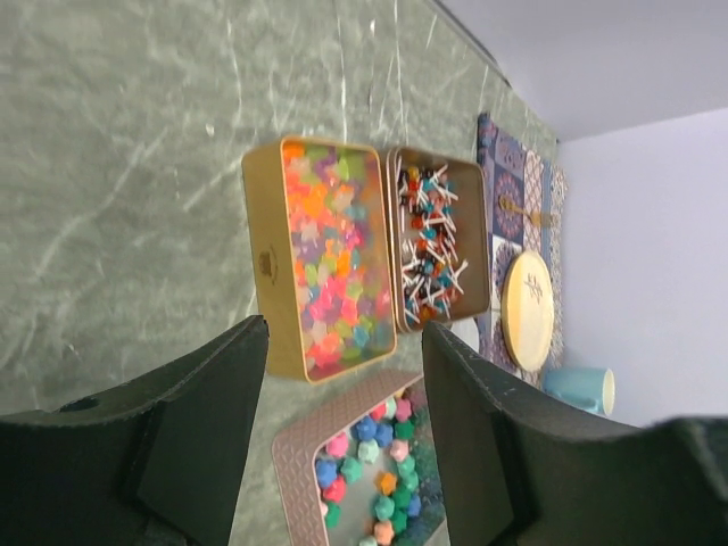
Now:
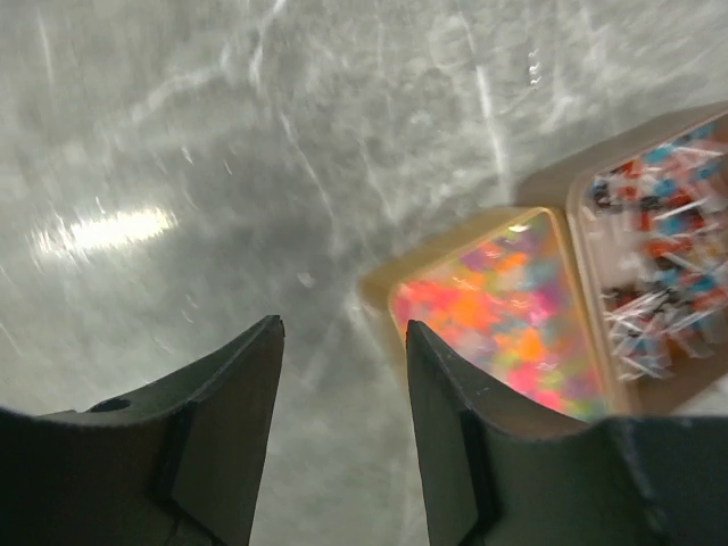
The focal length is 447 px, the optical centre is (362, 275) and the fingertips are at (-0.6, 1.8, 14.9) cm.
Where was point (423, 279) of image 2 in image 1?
[291, 168]
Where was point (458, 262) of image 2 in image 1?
[313, 171]
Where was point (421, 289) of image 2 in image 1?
[288, 177]
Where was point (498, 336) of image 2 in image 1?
[328, 240]
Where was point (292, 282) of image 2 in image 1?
[200, 126]
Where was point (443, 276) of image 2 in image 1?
[303, 174]
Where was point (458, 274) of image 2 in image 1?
[312, 179]
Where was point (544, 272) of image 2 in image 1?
[361, 211]
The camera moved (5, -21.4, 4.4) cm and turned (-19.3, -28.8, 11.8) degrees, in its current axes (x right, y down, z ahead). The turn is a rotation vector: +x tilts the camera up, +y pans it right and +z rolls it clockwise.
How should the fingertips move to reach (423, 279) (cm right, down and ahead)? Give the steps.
In image 1: (291, 168)
Lens distortion: small
Corrected for the turn = (291, 168) rotated by (19.3, 28.8, -11.8) degrees = (486, -27)
Shift in y = -27 - 279 = -306 px
Pixels from centre = -27 - 275 = -302 px
Depth = (focal length * move down - pixels from centre * move ahead) / shift = (447 * (-21.4) - (-302) * 4.4) / (-306) = (-9565.8 - (-1328.8)) / (-306) = -8237 / (-306) = 26.9 cm
Right of the camera = (x - centre x) * depth / focal length = (423 - 362) * 26.9 / 447 = 3.7 cm
Down from the camera = (y - centre y) * depth / focal length = (279 - 275) * 26.9 / 447 = 0.2 cm
Offset = (right, down, depth) - fingertips = (3.7, 0.2, 26.9) - (-0.6, 1.8, 14.9) = (4.3, -1.6, 12.0) cm
Between the fingers? no
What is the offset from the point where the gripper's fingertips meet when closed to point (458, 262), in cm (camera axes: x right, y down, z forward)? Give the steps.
In image 1: (313, 171)
Lens distortion: small
Corrected for the turn = (313, 171) rotated by (19.3, 28.8, -11.8) degrees = (514, -36)
Shift in y = -36 - 262 = -298 px
Pixels from centre = -36 - 275 = -311 px
Depth = (focal length * move down - pixels from centre * move ahead) / shift = (447 * (-21.4) - (-311) * 4.4) / (-298) = (-9565.8 - (-1368.4)) / (-298) = -8197.4 / (-298) = 27.5 cm
Right of the camera = (x - centre x) * depth / focal length = (458 - 362) * 27.5 / 447 = 5.9 cm
Down from the camera = (y - centre y) * depth / focal length = (262 - 275) * 27.5 / 447 = -0.8 cm
Offset = (right, down, depth) - fingertips = (5.9, -0.8, 27.5) - (-0.6, 1.8, 14.9) = (6.5, -2.6, 12.6) cm
Between the fingers? no
